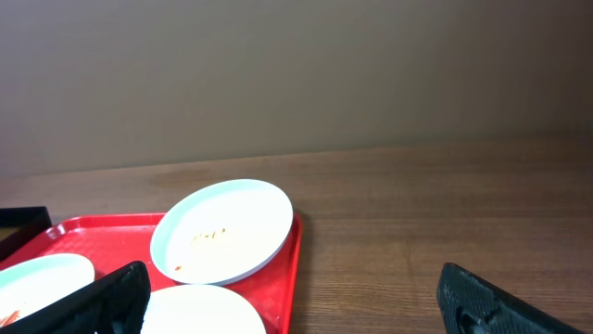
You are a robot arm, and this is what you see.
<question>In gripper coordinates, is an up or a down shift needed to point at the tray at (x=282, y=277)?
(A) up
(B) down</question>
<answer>(B) down</answer>
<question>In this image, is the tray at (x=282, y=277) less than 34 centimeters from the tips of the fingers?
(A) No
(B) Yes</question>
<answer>(B) Yes</answer>
